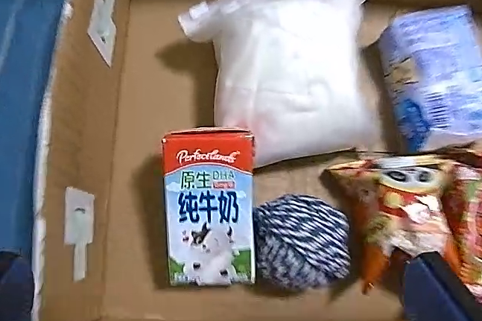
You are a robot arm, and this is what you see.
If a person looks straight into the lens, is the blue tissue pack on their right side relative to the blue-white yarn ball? no
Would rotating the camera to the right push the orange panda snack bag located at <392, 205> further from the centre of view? no
